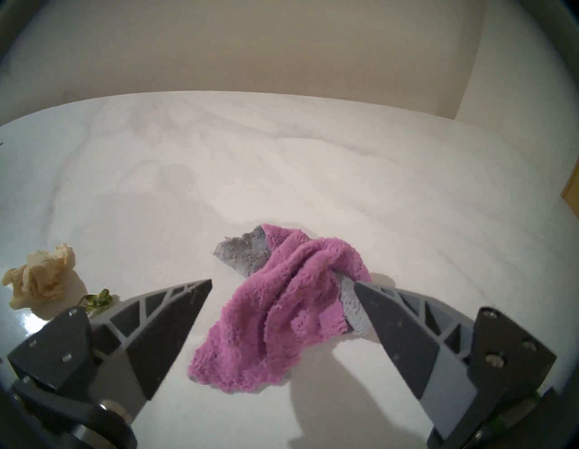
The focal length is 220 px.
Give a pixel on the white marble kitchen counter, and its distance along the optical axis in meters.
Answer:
[282,157], 0.329 meters

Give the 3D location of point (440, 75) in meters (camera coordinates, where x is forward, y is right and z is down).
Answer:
(0.710, 0.588, -0.558)

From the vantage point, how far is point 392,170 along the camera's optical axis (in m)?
0.326

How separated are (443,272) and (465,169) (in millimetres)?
288

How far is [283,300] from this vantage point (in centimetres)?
13.4

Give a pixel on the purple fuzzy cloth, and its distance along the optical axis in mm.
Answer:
[282, 313], 133 mm

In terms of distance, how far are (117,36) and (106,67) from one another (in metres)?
0.126

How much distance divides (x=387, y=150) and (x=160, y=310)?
1.363 feet

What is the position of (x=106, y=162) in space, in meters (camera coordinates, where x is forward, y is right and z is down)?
(0.294, -0.269, -0.090)

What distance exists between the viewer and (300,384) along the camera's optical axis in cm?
12.3

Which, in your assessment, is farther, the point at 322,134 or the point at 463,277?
the point at 322,134

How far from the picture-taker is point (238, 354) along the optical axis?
123 mm

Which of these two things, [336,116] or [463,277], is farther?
[336,116]

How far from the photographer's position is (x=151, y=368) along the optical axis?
2.50 inches

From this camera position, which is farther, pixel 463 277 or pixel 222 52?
pixel 222 52

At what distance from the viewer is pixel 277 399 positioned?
0.116 m

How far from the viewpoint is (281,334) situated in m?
0.131

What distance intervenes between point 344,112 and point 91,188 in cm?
53.6

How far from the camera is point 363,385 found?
0.122 meters
